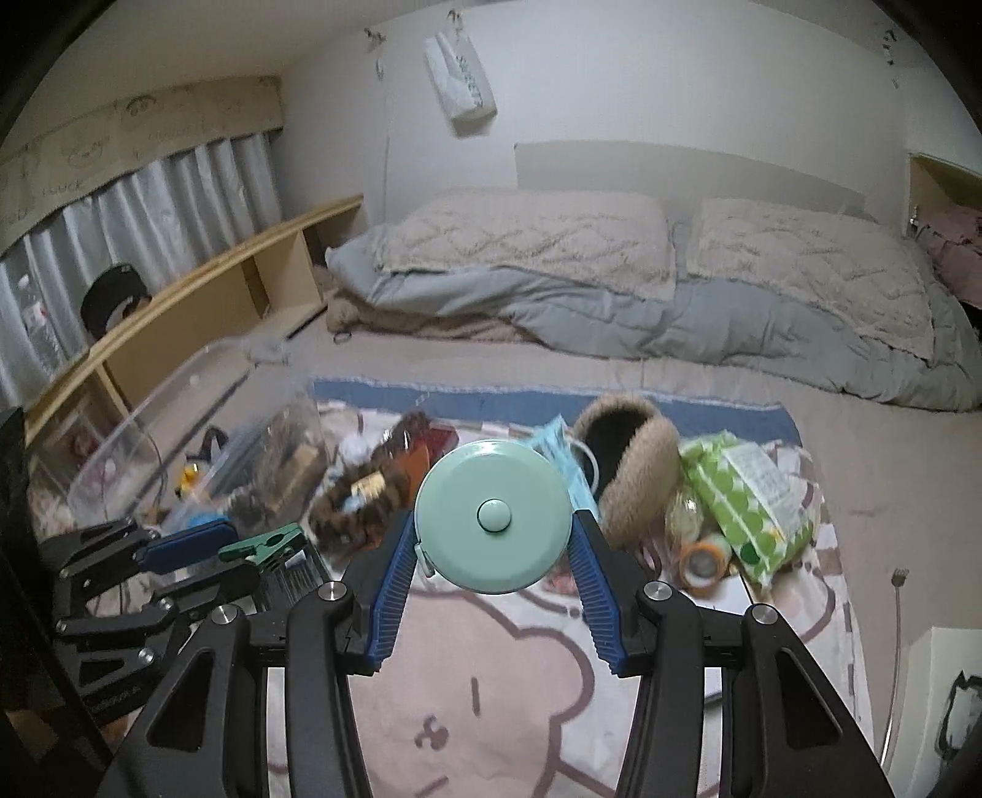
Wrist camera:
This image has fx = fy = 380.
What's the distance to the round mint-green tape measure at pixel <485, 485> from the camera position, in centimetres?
Somewhere near 11.6 cm.

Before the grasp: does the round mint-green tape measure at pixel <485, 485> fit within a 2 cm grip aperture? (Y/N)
N

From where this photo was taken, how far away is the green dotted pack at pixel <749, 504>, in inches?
Estimated at 12.1 in.

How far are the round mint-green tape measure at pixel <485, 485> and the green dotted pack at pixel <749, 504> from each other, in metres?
About 0.325 m, straight-line.

